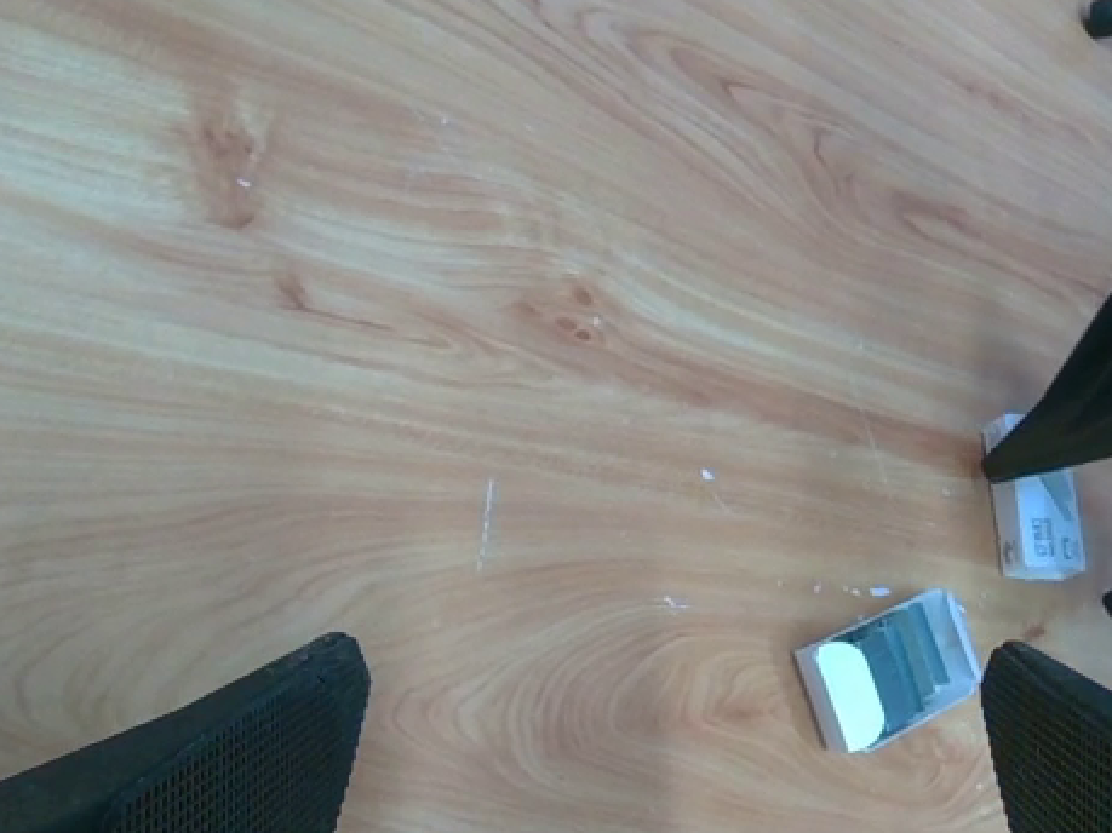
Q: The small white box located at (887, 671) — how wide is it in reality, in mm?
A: 33 mm
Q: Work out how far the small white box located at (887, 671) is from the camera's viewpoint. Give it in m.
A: Close to 0.29 m.
